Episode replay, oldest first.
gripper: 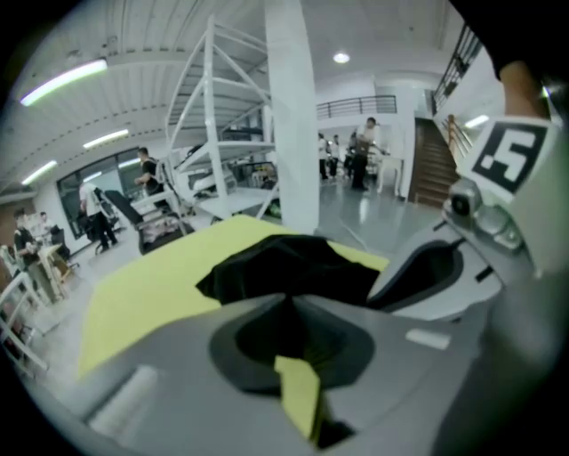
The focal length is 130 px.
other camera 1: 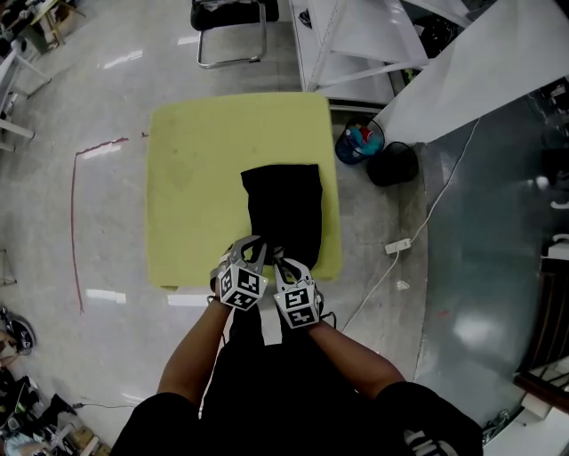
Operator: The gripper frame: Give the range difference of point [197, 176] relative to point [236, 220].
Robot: 135.4 in
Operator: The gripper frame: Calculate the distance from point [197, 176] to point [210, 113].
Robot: 176.8 in
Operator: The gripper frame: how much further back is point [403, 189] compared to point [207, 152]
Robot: 50.1 in
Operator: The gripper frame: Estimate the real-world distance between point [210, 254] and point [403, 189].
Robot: 116.4 in
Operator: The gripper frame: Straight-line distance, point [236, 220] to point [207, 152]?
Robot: 20.1 in
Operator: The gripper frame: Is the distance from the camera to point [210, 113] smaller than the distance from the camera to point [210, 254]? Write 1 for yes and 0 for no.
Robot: 0
